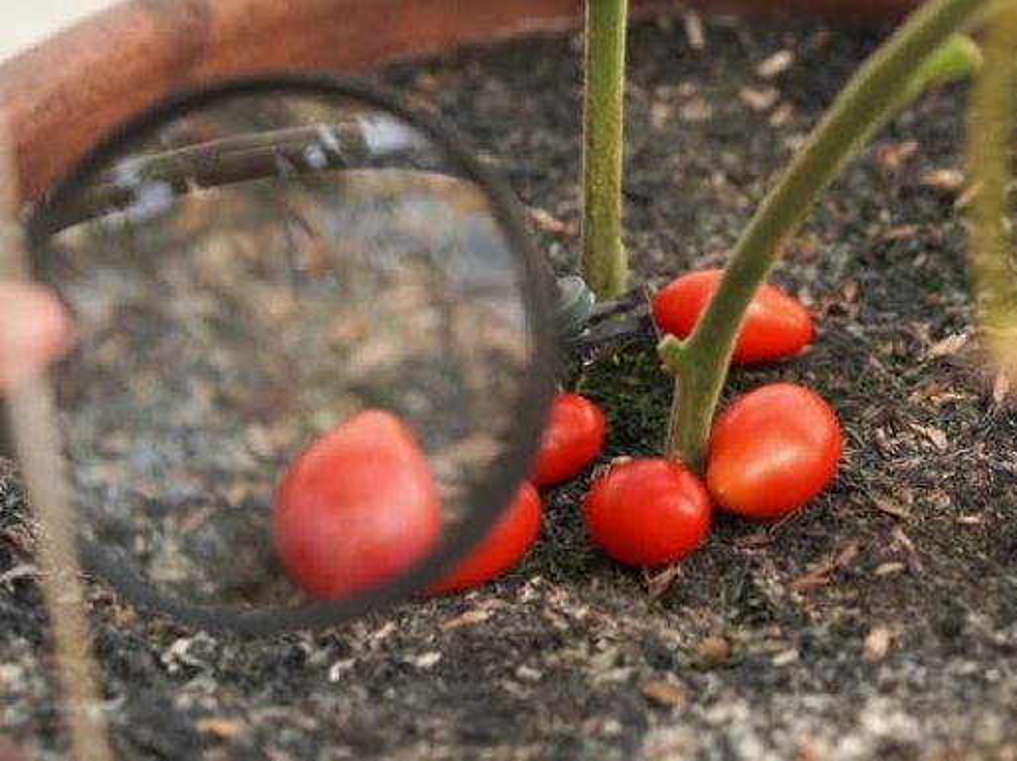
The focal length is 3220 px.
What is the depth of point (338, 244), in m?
0.579
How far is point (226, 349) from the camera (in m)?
0.588
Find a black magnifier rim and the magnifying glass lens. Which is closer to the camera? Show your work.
Black magnifier rim: at (522, 407), depth ≈ 52.1 cm
Magnifying glass lens: at (290, 355), depth ≈ 57.5 cm
Depths: 52.1 < 57.5
Closer to the camera: black magnifier rim
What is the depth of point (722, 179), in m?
0.728
